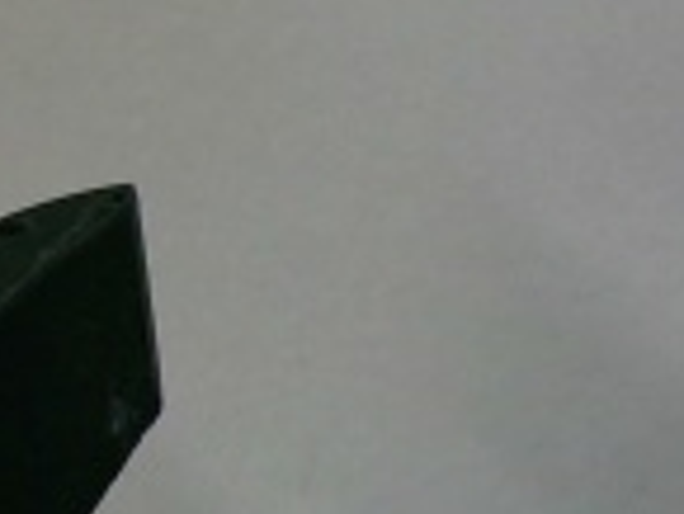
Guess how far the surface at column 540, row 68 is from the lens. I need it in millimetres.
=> 176 millimetres or so.
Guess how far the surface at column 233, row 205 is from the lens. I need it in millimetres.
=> 182 millimetres or so.
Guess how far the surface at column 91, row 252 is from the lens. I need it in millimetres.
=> 87 millimetres or so.
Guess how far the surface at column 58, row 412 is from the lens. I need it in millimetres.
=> 84 millimetres or so.
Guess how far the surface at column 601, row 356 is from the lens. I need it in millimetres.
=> 142 millimetres or so.
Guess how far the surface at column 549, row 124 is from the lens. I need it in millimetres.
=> 168 millimetres or so.
